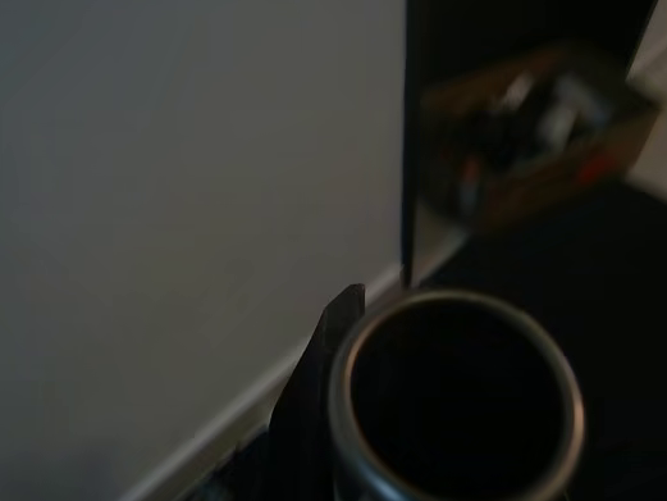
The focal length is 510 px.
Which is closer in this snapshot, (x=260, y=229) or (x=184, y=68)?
(x=184, y=68)

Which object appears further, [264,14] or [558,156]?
[558,156]

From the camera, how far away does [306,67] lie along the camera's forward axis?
1.365 ft

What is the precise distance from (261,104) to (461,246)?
554 millimetres

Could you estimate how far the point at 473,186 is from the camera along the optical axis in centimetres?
83.4

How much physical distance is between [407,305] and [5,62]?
29.4 cm

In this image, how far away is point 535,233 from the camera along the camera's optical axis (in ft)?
2.873

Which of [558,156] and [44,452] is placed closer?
[44,452]

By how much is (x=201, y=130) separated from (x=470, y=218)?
1.935 feet

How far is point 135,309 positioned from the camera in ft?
1.448

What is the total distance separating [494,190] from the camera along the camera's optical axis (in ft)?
2.663

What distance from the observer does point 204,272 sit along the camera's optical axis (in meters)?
0.473

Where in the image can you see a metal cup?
[455, 414]

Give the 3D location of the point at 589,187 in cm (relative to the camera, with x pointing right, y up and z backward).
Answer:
(47.2, 11.6, -92.3)

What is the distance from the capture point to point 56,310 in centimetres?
38.7

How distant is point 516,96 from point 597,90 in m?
0.160

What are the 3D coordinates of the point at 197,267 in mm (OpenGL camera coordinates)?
(-120, -15, -464)

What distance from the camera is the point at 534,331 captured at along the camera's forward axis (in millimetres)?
62
